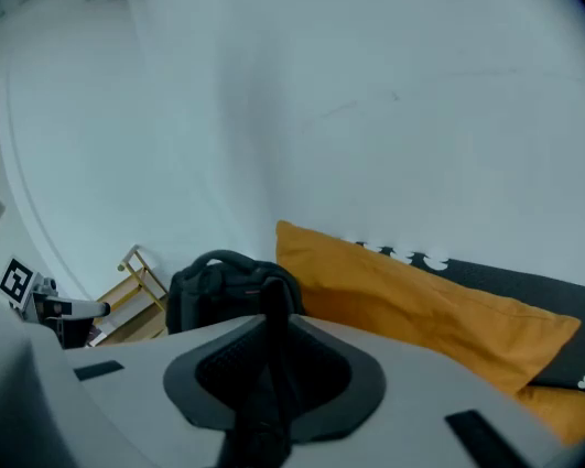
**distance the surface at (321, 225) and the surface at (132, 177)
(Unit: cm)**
~98.1 cm.

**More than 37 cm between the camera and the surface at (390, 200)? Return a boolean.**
False

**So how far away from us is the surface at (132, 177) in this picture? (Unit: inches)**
~25.3 in.

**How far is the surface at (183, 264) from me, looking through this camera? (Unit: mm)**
~911 mm.

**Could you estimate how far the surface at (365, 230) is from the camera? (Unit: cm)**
~36.0 cm.

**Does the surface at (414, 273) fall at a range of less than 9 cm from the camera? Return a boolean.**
False

